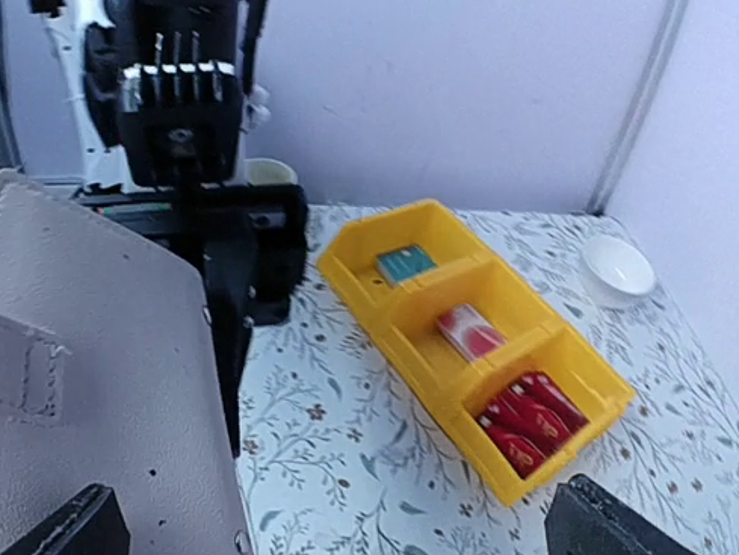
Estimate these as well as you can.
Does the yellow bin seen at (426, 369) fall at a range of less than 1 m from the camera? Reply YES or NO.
YES.
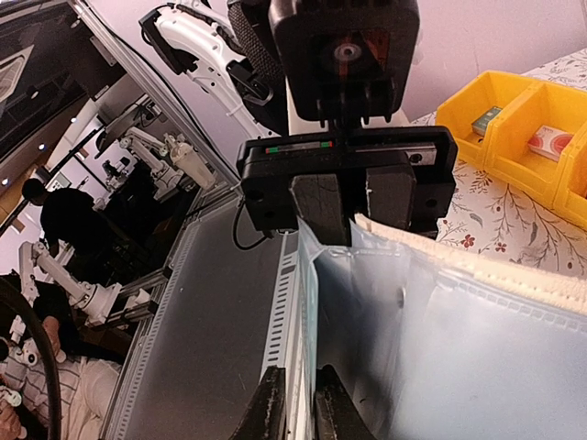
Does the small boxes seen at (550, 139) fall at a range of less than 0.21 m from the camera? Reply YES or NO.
NO.
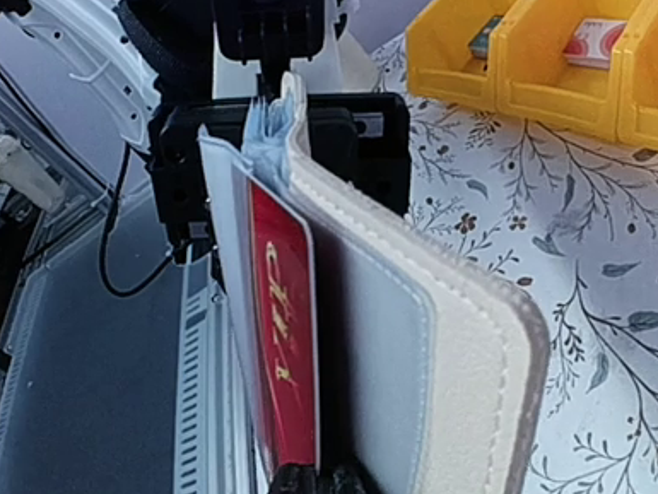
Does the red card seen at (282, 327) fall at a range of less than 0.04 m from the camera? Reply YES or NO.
NO.
